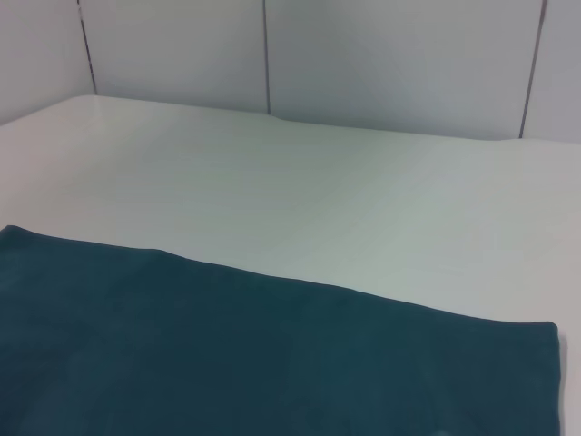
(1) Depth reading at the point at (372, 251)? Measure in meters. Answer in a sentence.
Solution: The camera is separated from the point at (372, 251) by 0.537 meters.
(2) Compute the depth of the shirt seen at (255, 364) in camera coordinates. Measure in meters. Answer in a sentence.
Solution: The shirt seen at (255, 364) has a depth from the camera of 0.402 meters.
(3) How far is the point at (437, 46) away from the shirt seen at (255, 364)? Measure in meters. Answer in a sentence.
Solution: Measured in 3D, the distance from the point at (437, 46) to the shirt seen at (255, 364) is 0.553 meters.
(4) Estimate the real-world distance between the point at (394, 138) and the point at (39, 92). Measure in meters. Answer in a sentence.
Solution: The point at (394, 138) and the point at (39, 92) sit about 0.625 meters from each other.
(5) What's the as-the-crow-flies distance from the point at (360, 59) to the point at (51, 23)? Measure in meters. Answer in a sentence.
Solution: A straight line from the point at (360, 59) to the point at (51, 23) would be 0.549 meters long.
